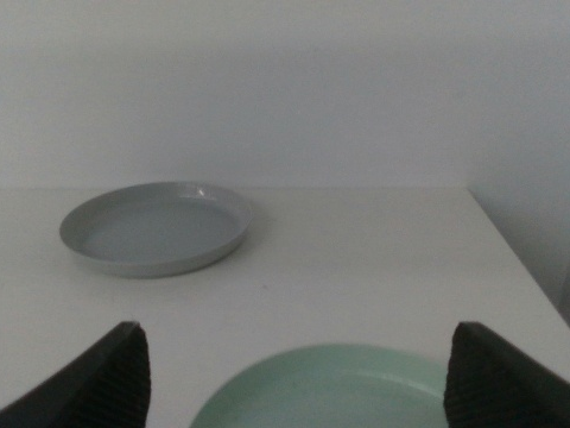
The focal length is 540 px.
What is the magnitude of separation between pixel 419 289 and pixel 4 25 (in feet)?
1.640

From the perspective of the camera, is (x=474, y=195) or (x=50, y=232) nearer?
(x=50, y=232)

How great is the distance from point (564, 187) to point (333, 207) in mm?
279

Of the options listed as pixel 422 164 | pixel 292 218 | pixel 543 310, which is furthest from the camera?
pixel 422 164

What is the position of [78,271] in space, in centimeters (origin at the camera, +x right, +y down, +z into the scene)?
(-18.5, 5.2, 47.7)

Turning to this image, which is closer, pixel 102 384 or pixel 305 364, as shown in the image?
pixel 102 384

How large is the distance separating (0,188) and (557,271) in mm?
703

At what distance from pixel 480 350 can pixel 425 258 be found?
1.336 ft

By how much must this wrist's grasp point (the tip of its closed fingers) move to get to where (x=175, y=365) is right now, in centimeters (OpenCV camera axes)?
(-7.8, 7.1, 24.6)

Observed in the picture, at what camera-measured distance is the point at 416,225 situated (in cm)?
56.2

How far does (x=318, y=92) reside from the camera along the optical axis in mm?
598

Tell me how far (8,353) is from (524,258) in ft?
1.935

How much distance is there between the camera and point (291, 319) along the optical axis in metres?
0.414

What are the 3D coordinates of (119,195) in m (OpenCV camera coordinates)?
(-0.185, -0.021, 0.595)

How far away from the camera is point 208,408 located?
1.019 feet

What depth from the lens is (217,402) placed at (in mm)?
317

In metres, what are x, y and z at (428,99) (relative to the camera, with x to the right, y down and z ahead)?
(0.159, -0.127, 0.604)

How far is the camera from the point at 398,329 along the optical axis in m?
0.404

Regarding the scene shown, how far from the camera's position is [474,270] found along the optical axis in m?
0.483

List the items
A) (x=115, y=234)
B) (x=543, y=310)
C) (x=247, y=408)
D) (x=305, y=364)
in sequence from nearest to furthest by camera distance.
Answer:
(x=247, y=408) → (x=305, y=364) → (x=543, y=310) → (x=115, y=234)

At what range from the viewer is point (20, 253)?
1.660 ft

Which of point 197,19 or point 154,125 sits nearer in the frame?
point 197,19

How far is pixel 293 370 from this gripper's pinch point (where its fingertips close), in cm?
24.3

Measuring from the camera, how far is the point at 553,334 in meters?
0.401

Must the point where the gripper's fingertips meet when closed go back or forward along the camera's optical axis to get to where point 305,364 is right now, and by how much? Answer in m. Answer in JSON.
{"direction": "forward", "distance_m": 0.236}

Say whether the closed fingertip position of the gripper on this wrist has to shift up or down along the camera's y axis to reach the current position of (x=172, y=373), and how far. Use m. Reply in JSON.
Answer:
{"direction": "down", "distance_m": 0.074}

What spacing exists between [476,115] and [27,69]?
0.500 meters
